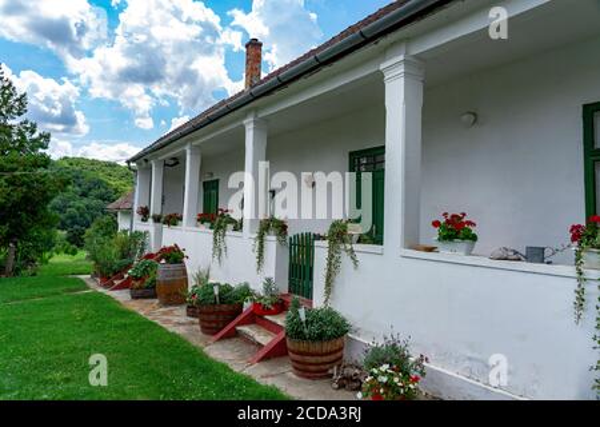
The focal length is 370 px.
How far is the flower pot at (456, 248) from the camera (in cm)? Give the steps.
Opposite edges: (437, 246), (474, 247)
True size ≈ 33.3 cm
Apparent size = √((474 - 437)² + (247 - 246)²) = 37 px
Distance = focal length × true size / apparent size = 370 × 33.3 / 37 = 333.0 cm
